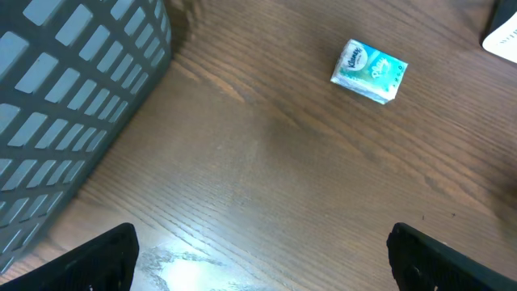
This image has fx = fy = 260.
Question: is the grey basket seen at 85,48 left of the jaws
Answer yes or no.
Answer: Yes

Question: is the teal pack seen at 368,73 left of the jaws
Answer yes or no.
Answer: No

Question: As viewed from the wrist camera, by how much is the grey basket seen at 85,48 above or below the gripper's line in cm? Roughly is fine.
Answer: up 5

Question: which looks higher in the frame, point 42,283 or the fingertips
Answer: The fingertips

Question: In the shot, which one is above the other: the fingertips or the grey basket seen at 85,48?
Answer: The grey basket seen at 85,48

